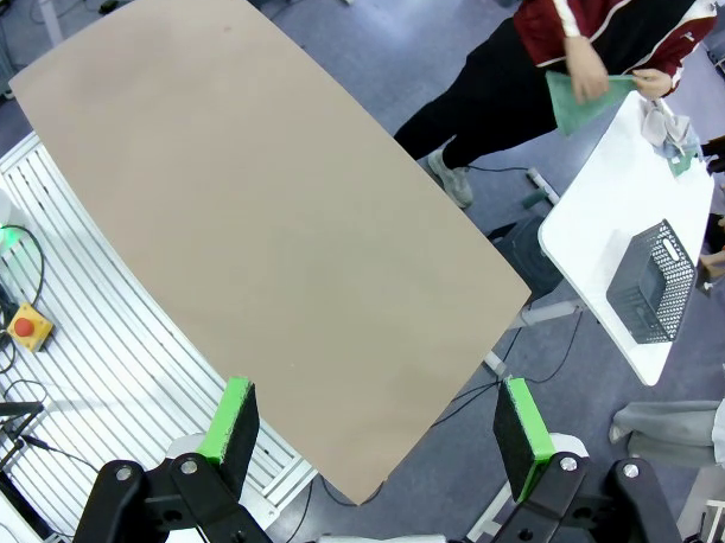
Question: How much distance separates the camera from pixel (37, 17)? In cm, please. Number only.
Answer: 157.2

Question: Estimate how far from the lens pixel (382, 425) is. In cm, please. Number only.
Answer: 76.0

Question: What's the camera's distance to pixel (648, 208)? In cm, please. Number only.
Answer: 118.9

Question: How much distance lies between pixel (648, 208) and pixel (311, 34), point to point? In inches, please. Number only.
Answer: 71.0

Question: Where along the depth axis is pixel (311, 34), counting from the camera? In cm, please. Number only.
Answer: 203.0

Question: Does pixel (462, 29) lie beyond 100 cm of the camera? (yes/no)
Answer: Yes.

